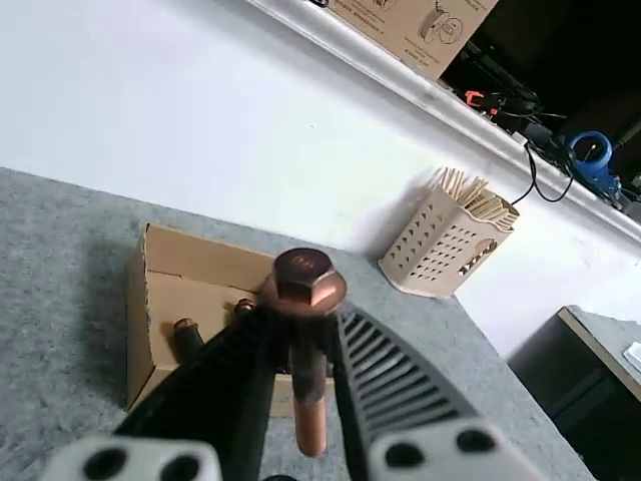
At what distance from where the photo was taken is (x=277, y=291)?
12.0cm

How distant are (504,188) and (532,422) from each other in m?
0.363

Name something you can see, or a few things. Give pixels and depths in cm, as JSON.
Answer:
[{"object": "bolt", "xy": [304, 284], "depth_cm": 11.5}]

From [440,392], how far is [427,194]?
62.5 centimetres

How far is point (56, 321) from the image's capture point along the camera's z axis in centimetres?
33.0

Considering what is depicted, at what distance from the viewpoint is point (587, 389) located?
1196mm

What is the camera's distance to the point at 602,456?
119.6 cm

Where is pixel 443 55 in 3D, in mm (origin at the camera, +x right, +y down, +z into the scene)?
(154, -233, 573)

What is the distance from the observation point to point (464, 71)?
2.389 ft

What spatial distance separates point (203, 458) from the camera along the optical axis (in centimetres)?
7.4

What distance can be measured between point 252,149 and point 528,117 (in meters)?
0.431

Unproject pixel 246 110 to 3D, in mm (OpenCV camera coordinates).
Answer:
(-80, -139, 487)

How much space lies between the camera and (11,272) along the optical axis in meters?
0.342

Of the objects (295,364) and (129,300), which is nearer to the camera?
(295,364)

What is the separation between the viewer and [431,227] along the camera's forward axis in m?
0.668

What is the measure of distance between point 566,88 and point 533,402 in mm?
611

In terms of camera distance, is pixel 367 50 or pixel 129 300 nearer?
pixel 129 300

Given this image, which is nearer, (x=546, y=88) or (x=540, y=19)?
(x=540, y=19)
